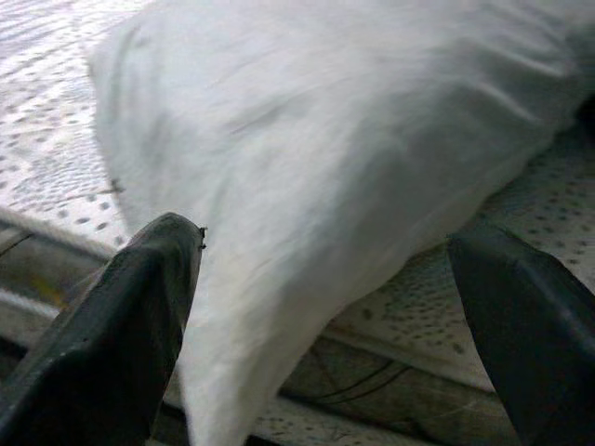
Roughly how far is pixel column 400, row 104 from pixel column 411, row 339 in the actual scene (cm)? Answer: 16.8 centimetres
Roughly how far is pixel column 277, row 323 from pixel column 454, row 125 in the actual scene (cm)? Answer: 12.9 centimetres
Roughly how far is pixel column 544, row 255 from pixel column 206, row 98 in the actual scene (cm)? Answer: 16.7 centimetres
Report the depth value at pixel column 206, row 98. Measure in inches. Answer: 7.6 inches
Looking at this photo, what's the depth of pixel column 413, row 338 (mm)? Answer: 263 millimetres
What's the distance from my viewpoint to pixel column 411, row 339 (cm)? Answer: 26.3 centimetres
